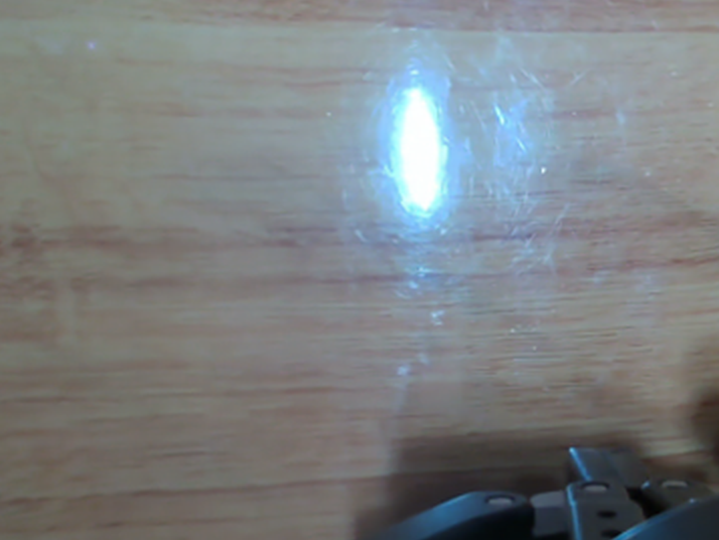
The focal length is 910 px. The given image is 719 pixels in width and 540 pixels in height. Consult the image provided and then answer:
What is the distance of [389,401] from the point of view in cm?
36.5

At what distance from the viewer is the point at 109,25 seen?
377mm

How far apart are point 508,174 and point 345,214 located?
0.222 feet

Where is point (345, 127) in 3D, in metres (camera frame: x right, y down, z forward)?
(-0.006, -0.057, 0.368)

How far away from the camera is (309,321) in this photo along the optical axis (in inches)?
14.50

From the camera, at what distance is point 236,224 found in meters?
0.371

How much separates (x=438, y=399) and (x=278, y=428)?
6.4 centimetres

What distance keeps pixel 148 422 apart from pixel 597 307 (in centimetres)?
18.5

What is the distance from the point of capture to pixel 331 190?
0.368 metres

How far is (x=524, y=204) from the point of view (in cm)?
36.2

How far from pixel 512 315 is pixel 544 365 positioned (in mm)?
24

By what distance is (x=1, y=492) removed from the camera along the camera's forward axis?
0.377 m

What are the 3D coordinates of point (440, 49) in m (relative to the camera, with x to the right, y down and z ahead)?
(0.032, -0.089, 0.365)

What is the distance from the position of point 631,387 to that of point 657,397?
0.037 feet

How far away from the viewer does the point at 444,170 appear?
365 millimetres

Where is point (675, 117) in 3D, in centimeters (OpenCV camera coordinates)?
(12.7, -6.1, 35.8)

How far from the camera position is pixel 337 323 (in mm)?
367

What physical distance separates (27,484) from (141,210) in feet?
0.384
